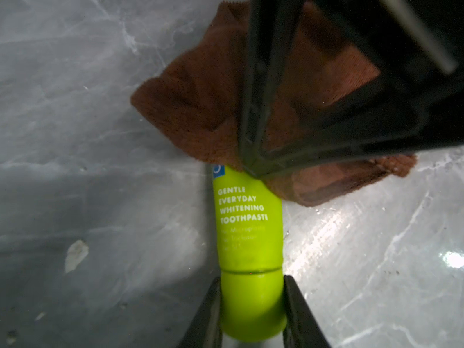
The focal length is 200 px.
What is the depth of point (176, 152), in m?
0.11
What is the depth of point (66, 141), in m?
0.10
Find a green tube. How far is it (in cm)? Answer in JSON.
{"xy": [249, 225], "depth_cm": 8.7}
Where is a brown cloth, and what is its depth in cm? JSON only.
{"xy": [189, 100], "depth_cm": 9.3}
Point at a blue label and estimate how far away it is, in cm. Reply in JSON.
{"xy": [218, 171], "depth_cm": 9.4}
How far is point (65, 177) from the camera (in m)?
0.10
